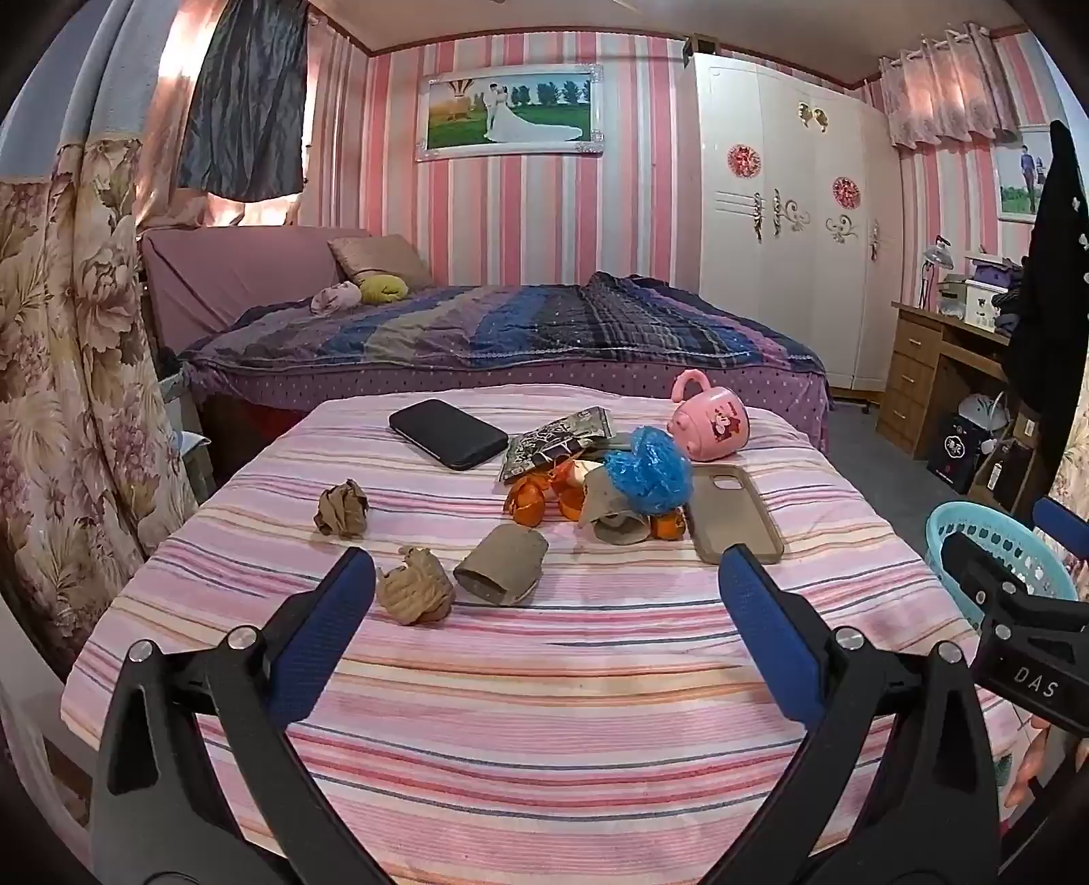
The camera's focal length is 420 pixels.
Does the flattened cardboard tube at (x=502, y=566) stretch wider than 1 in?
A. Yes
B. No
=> A
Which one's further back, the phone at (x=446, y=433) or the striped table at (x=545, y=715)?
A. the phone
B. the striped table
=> A
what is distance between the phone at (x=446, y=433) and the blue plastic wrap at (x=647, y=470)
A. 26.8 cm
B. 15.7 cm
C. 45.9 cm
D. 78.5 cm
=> A
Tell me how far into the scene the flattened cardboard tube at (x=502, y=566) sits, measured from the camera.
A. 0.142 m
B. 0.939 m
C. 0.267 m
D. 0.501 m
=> C
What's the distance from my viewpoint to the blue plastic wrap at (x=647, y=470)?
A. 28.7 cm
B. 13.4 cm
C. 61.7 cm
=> A
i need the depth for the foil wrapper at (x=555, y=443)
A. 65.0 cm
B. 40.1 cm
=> B
